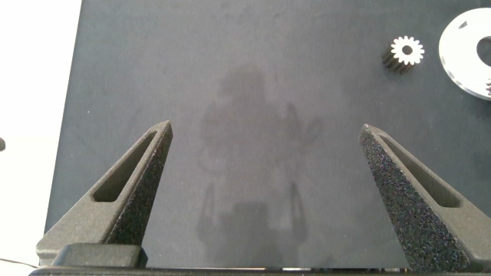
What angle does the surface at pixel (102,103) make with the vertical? approx. 90 degrees
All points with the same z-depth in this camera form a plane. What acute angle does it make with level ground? approx. 12 degrees
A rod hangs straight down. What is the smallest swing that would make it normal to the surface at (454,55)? approx. 3 degrees
